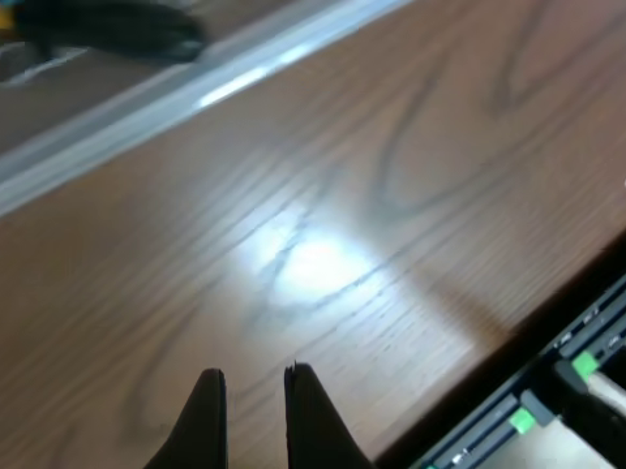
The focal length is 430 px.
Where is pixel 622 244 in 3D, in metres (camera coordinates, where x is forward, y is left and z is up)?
(0.331, -0.229, -0.007)

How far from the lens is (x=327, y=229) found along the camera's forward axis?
0.25 meters

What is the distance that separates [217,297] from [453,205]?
15.6 centimetres

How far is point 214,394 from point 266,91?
0.556 ft

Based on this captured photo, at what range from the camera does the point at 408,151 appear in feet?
0.82

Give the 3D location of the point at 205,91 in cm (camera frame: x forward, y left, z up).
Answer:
(20.2, 5.3, 7.0)

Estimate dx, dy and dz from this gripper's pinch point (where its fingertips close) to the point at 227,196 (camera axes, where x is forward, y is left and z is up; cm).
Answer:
(12.8, 3.7, 5.4)

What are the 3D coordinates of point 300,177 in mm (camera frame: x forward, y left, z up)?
(233, 7, 31)

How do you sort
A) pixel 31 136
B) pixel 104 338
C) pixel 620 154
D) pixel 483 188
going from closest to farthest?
pixel 31 136
pixel 104 338
pixel 483 188
pixel 620 154

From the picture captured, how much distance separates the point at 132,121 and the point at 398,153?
0.475 ft

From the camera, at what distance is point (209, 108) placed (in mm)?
206

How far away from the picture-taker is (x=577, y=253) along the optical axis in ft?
1.05

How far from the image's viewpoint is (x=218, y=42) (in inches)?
7.77

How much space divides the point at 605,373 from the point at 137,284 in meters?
0.34

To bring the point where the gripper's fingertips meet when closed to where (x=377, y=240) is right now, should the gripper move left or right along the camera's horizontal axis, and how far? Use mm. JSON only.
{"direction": "right", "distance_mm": 48}

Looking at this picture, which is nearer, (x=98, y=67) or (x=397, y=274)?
(x=98, y=67)

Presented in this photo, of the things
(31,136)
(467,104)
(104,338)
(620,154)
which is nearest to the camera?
(31,136)

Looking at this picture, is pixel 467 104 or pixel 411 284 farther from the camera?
pixel 411 284

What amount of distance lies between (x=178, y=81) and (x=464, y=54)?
0.16 meters

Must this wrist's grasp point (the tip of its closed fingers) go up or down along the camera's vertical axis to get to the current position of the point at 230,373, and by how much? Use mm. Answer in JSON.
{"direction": "down", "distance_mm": 52}

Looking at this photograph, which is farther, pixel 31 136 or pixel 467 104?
pixel 467 104

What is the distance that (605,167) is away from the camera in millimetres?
302

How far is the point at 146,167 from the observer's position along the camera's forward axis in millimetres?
205

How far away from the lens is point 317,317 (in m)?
0.27

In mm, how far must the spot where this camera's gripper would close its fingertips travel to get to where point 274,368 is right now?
183

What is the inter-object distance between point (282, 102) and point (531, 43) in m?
0.15

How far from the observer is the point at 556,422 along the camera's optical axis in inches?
13.61
